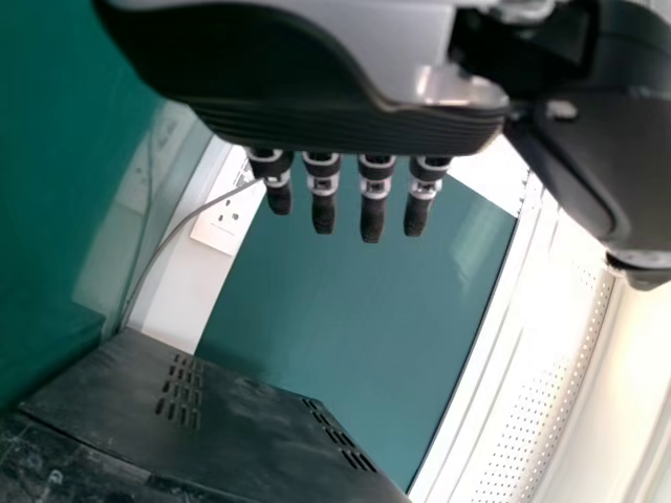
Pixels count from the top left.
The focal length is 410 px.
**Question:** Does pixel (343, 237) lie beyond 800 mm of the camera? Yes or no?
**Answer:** no

